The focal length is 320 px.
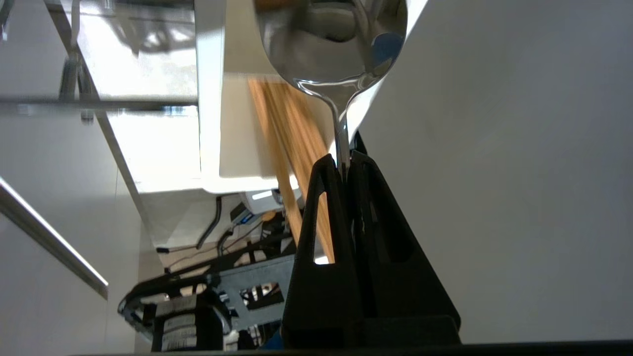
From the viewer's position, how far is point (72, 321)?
514 mm

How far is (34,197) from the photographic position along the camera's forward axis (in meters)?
0.44

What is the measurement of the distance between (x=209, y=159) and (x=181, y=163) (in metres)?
1.00

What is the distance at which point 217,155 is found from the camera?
0.565ft

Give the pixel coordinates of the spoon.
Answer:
[336,49]

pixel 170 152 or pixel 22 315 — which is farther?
pixel 170 152

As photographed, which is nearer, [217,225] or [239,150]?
[239,150]

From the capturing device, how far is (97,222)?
0.69 meters

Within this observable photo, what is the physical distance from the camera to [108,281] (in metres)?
0.71

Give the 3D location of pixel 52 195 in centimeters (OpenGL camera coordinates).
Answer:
(-41.0, -2.1, -49.5)

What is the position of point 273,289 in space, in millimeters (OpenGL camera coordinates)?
(-58, -148, -441)

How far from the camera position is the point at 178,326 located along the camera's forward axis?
38.6cm

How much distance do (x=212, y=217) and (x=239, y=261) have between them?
1.06 meters

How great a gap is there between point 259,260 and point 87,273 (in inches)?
16.09

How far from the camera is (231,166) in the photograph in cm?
18.5

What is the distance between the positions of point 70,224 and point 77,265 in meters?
0.07

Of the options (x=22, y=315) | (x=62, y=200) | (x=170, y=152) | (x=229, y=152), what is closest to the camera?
(x=229, y=152)

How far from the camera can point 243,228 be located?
1.53 meters
